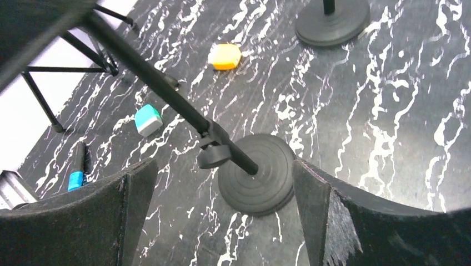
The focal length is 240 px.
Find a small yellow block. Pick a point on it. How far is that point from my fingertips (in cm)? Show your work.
Where the fingertips would meet: pixel (223, 164), depth ≈ 14.9 cm
Small yellow block: pixel (224, 55), depth ≈ 42.4 cm
Ahead = object depth - fingertip depth = 42.4 - 14.9 = 27.5 cm
Right of the fingertips ≈ -1.2 cm
Down from the fingertips ≈ -15.9 cm
Distance = √(ahead² + right² + down²) = √(27.5² + (-1.2)² + (-15.9)²) = 31.8 cm
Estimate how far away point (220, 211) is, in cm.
32.8
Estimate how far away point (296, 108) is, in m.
0.348
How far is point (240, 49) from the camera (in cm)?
44.4
